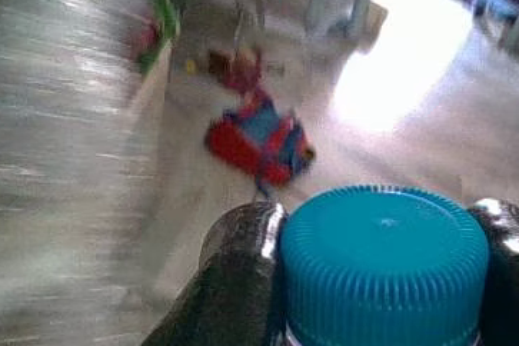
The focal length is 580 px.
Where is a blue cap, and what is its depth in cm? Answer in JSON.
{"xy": [386, 262], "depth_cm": 7.5}
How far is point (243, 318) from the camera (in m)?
0.065
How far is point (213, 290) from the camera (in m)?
0.069
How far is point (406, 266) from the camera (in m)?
0.074
